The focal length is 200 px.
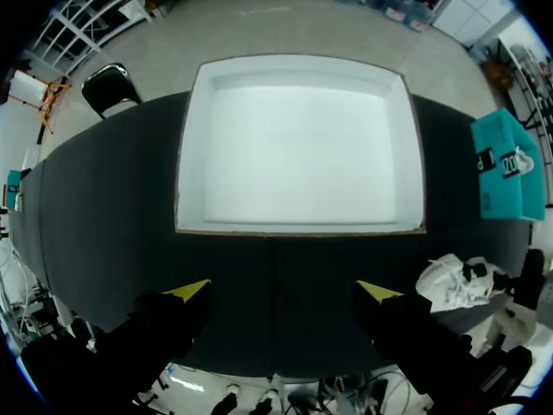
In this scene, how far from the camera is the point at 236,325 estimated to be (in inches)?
13.79

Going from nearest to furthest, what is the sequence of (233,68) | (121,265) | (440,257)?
(233,68)
(440,257)
(121,265)

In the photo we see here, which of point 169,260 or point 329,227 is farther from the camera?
point 169,260

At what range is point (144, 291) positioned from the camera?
36.3 centimetres

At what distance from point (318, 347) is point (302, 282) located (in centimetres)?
16.9

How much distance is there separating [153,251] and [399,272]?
52.7 centimetres

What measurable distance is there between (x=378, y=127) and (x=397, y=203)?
0.161 metres

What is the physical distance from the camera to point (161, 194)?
363 mm

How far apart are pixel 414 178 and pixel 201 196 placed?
37.4 centimetres

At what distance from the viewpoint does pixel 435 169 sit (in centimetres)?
33.5

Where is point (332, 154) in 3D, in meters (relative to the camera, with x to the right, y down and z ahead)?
(0.103, -0.099, 0.345)

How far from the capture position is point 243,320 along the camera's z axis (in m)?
0.350

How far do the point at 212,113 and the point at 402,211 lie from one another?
0.418 m

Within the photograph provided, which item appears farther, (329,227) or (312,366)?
(312,366)

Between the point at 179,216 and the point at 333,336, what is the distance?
1.230 ft

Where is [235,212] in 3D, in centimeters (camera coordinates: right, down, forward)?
(-7.4, 0.8, 35.1)

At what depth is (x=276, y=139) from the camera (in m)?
0.350

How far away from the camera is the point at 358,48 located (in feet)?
1.543

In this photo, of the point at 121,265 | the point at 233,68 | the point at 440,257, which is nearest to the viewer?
the point at 233,68

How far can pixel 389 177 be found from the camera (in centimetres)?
34.0

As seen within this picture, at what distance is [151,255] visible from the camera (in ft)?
1.188

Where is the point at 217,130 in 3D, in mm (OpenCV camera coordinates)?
(-117, -152, 355)

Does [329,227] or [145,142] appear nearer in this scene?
[329,227]
